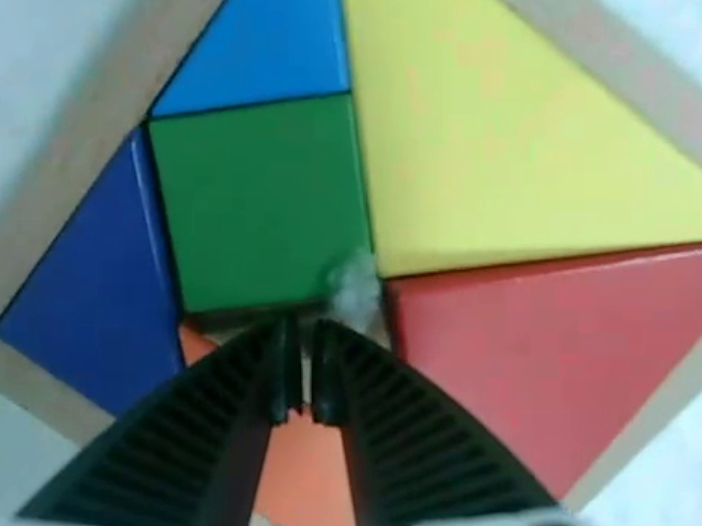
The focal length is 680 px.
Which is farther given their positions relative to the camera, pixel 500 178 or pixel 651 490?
pixel 651 490

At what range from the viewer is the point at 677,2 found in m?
0.114

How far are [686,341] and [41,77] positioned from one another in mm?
125

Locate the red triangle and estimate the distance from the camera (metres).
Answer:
(544, 357), 0.128 metres

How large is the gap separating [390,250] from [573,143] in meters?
0.036

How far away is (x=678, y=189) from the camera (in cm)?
11.7

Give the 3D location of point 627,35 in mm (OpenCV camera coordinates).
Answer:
(44, -36, 109)

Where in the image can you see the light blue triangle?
(274, 26)

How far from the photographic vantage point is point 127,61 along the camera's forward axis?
0.361 ft

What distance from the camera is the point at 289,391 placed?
0.386ft

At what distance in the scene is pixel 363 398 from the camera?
10.5cm

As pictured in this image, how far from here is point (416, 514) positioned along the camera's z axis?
8.4 centimetres

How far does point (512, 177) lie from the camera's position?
0.386ft

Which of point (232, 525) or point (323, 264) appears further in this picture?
point (323, 264)

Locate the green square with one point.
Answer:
[258, 199]

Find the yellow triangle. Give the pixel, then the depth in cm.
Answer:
(499,128), 11.5 cm

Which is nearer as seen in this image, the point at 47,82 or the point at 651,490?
the point at 47,82

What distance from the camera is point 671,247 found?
0.122 meters

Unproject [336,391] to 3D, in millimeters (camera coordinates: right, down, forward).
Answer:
(-2, 21, 112)

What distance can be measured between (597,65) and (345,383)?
6.6 cm

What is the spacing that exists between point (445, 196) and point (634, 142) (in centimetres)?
3.3
